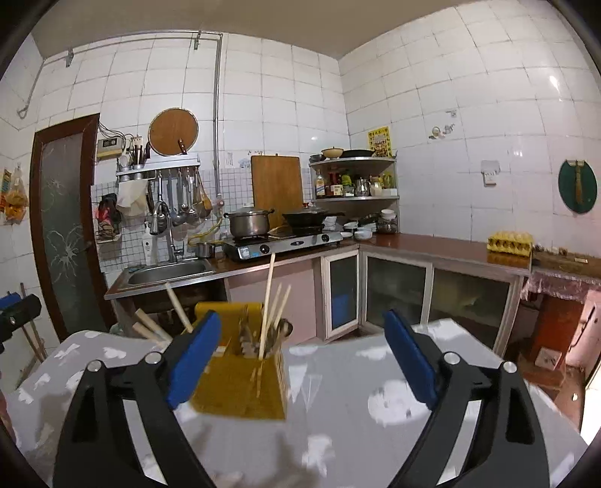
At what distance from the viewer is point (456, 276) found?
1008mm

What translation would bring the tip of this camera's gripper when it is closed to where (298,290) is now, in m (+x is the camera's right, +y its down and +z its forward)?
(-0.018, 0.232, 1.265)

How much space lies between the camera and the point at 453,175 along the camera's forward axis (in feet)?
4.499

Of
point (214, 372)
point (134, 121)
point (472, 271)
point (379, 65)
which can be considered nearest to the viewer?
point (214, 372)

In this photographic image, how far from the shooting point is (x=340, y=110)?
2078 mm

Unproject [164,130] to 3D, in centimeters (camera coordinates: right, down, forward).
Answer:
(-94.6, -80.7, 125.1)

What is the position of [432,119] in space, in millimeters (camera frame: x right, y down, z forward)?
(1021, -988, 1389)

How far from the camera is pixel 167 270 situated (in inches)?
45.41

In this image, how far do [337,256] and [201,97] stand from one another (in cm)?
154.6

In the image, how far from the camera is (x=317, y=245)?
58.49 inches

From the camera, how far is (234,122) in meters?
1.542

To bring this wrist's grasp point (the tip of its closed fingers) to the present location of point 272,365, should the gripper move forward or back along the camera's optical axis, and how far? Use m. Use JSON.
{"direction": "forward", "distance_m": 0.123}

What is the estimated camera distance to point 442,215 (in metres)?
1.520

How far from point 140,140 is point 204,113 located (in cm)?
51.7

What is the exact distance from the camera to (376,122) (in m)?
1.850

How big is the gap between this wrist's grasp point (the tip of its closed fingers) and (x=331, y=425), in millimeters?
257

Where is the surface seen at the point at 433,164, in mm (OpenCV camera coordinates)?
(1019, -636, 1497)

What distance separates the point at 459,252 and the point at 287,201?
4.327 feet

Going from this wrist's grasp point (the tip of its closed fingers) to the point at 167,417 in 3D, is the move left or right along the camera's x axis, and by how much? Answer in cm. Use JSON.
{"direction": "left", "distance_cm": 4.1}

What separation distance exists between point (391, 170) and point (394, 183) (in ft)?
0.380

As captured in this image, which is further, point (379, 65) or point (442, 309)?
point (379, 65)

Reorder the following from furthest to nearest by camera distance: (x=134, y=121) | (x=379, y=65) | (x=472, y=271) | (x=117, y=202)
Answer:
(x=379, y=65), (x=134, y=121), (x=117, y=202), (x=472, y=271)

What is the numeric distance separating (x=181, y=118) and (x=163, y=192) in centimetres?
56.0

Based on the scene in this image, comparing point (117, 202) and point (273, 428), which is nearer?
point (273, 428)

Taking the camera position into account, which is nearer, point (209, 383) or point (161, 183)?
point (209, 383)

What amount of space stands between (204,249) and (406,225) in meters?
1.590

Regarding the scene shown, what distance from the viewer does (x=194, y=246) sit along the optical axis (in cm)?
144.9
